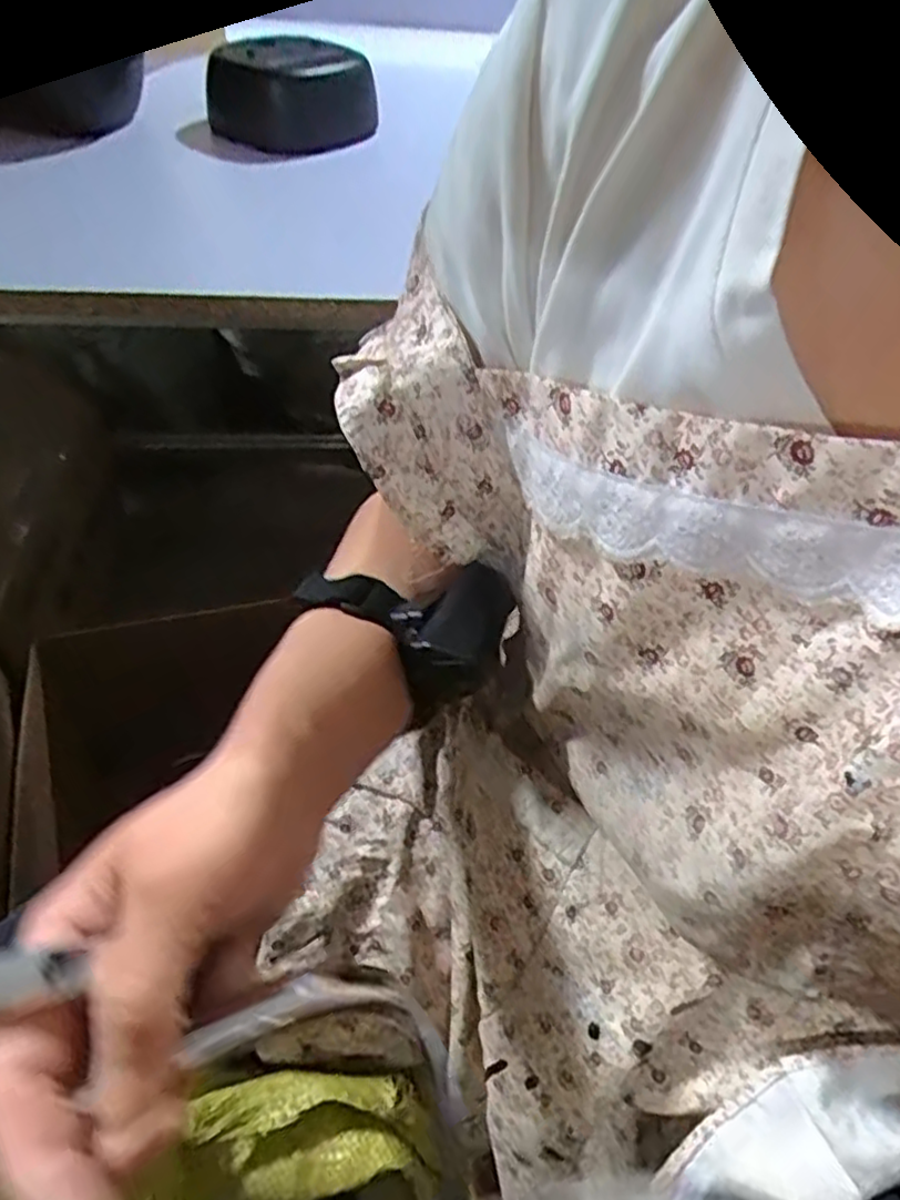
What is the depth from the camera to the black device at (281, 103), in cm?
72.5
